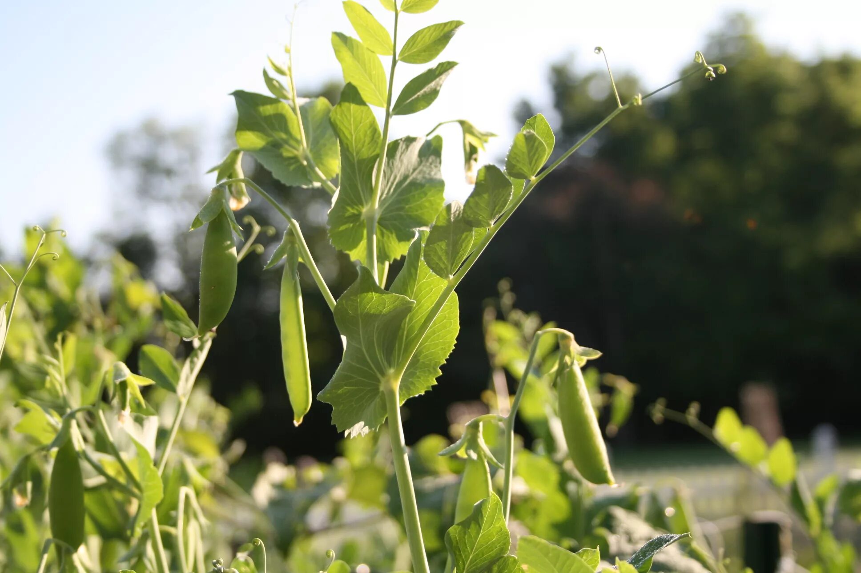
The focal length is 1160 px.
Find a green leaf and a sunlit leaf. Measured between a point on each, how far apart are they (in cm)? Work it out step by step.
Green leaf: at (390, 344), depth: about 42.2 cm
Sunlit leaf: at (361, 68), depth: about 46.9 cm
Difference across the image: about 11.0 cm
Depth difference = 46.9 - 42.2 = 4.7 cm
Distance = sqrt(difference across the image^2 + depth difference^2) = sqrt(11.0^2 + 4.7^2) = 12.0 cm
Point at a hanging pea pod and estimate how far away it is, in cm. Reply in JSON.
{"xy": [295, 335], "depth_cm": 43.9}
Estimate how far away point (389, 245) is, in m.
0.48
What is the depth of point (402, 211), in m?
0.47
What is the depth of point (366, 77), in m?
0.47
